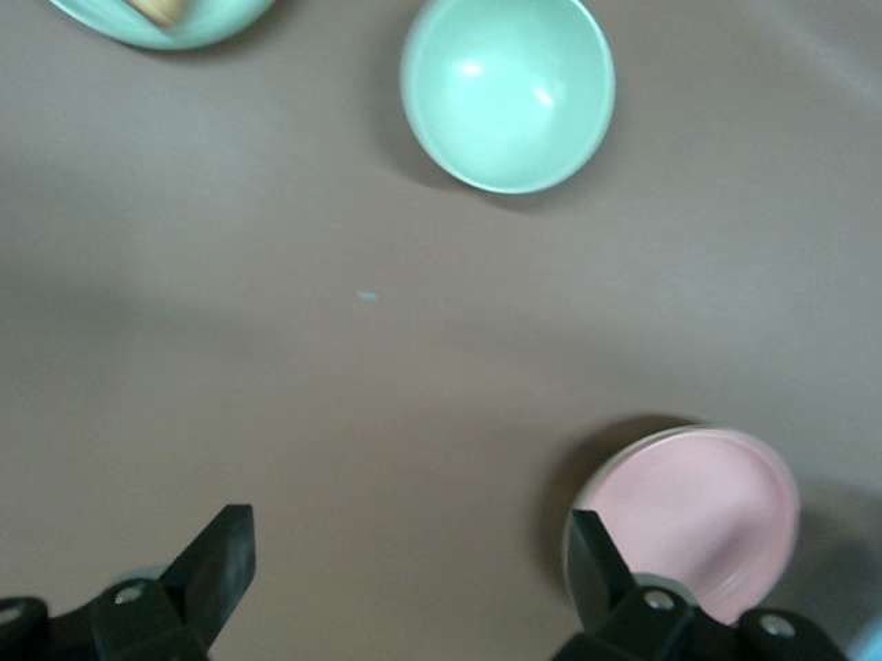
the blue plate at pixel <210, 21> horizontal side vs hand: left
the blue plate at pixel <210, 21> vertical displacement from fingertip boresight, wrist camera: 258 mm up
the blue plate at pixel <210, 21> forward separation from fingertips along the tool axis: 219 mm
